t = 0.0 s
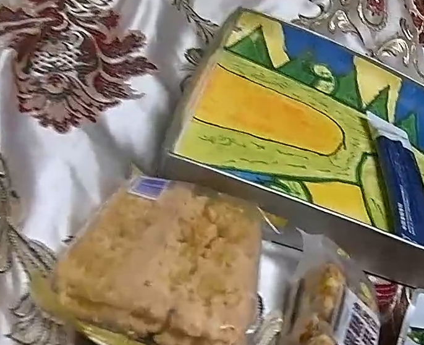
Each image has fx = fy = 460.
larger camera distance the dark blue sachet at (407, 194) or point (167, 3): point (167, 3)
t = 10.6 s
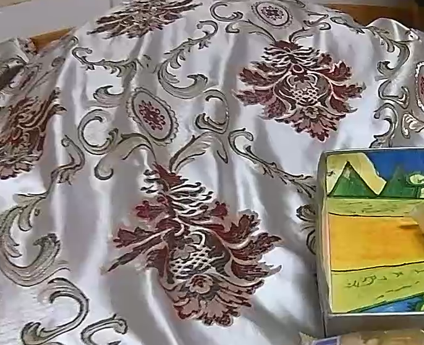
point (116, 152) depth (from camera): 17.2 inches
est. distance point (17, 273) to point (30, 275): 0.4 inches
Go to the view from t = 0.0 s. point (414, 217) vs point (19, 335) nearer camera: point (19, 335)
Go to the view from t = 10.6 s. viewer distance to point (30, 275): 12.1 inches
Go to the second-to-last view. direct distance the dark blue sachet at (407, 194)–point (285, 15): 10.1 inches
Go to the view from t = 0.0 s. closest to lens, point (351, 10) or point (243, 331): point (243, 331)
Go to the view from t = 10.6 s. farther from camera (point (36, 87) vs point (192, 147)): point (36, 87)
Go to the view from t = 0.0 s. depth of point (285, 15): 18.5 inches
